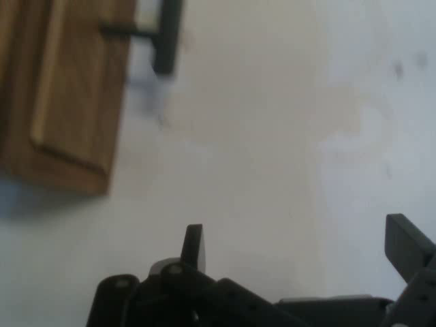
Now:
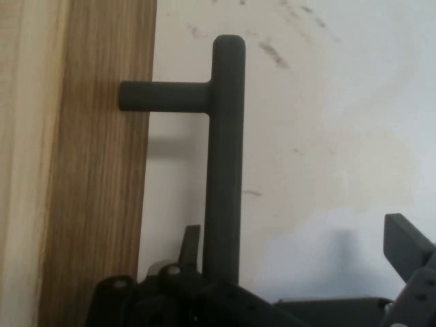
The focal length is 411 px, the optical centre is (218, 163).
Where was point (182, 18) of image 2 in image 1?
out of view
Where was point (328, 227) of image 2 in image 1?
[324, 13]
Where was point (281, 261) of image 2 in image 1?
[291, 31]
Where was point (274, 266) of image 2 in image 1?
[286, 33]
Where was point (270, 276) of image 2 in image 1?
[283, 40]
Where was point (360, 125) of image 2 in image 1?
out of view
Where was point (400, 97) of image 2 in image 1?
out of view
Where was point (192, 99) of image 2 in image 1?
out of view
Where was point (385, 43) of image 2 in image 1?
out of view
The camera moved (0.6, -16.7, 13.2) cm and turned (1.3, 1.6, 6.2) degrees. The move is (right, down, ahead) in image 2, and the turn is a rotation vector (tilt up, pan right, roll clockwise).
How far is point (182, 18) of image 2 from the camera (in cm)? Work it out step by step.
Same point in image 1: out of view, so can't triangulate
Estimated depth ≈ 26.3 cm
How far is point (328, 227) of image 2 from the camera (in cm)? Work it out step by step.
Same point in image 1: (324, 13)
Lens distortion: small
Corrected for the turn = (324, 13) rotated by (-1.3, -1.6, -6.2) degrees = (295, 15)
Shift in y = 15 - 227 = -212 px
Pixels from centre = 15 - 163 = -148 px
Depth = (focal length * move down - pixels from centre * move ahead) / shift = (411 * (-16.7) - (-148) * 13.2) / (-212) = (-6863.7 - (-1953.6)) / (-212) = -4910.1 / (-212) = 23.2 cm
